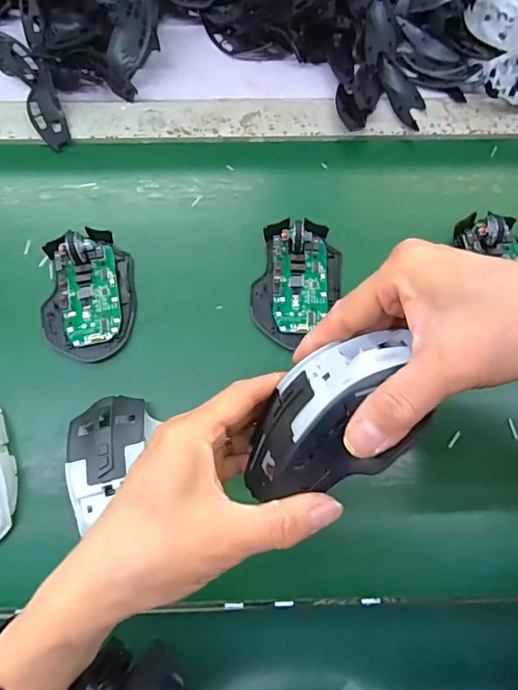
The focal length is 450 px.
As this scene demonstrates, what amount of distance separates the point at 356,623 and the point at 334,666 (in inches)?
1.12

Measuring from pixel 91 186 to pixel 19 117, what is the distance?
118 mm

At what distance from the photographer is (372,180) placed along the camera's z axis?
0.436 m

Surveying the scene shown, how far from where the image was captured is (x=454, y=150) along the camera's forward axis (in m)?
0.438

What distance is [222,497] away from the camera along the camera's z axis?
204 mm

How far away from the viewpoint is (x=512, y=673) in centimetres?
30.0

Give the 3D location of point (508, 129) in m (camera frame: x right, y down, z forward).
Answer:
(0.253, -0.219, 0.440)

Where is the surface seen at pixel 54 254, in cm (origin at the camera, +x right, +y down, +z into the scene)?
(-17.4, -7.8, 38.9)

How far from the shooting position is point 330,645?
0.992 ft

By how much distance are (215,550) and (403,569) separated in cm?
20.7

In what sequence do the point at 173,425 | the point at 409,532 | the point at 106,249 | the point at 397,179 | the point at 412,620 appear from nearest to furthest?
1. the point at 173,425
2. the point at 412,620
3. the point at 409,532
4. the point at 106,249
5. the point at 397,179

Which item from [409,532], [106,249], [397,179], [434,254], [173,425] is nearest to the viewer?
[434,254]

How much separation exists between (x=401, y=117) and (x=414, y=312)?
13.43 inches

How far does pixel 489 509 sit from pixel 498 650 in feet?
0.289

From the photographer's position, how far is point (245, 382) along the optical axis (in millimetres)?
240

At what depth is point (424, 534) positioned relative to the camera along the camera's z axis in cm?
34.0

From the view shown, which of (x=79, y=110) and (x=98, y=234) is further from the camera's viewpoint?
(x=79, y=110)

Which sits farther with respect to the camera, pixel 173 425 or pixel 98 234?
pixel 98 234

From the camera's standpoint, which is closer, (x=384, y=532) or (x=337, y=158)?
(x=384, y=532)

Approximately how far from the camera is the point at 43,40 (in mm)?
484

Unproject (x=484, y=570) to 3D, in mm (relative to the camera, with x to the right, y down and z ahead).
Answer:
(164, 164, 330)

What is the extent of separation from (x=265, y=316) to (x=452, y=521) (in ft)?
0.698

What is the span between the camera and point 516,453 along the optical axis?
34.0cm
